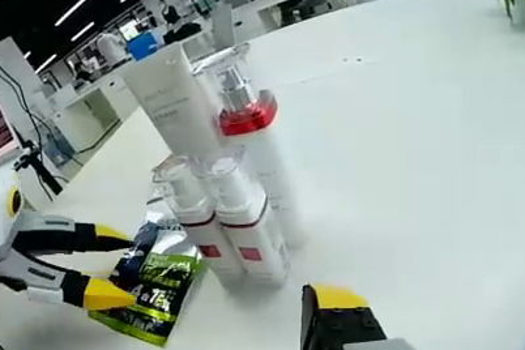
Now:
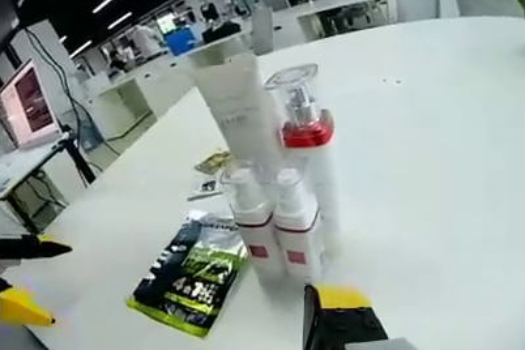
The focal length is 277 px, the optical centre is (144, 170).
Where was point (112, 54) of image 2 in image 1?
[77, 65]
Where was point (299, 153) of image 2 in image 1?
[239, 140]
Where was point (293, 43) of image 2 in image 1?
[252, 36]
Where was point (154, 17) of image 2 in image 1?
[117, 25]
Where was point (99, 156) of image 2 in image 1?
[68, 168]
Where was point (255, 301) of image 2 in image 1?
[216, 304]
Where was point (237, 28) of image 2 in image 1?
[197, 27]
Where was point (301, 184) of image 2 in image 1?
[238, 173]
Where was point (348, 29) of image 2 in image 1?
[307, 17]
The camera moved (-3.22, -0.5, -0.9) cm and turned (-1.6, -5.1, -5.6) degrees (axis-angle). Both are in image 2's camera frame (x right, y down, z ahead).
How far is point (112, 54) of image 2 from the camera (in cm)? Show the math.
Same point in image 1: (77, 65)
Lens distortion: too large to triangulate
Depth by eye ≈ 523.3 cm
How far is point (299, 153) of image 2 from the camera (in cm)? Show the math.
Same point in image 1: (239, 140)
Lens distortion: too large to triangulate
Depth by eye ≈ 17.6 cm
